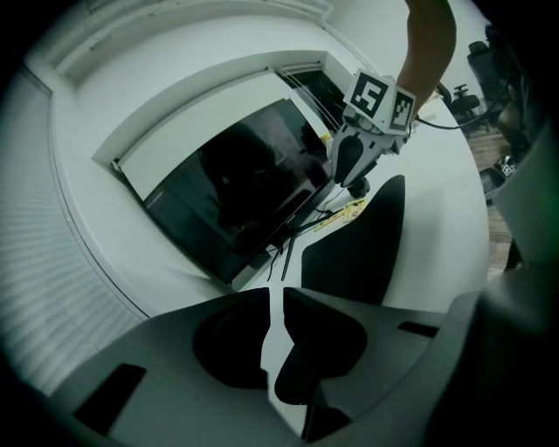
farther object (the spot at pixel [286, 223] | the spot at pixel [335, 160]): spot at pixel [286, 223]
the spot at pixel [223, 182] camera distance (cm): 36.6
distance camera to the dark monitor at [235, 193] (cm): 38.4
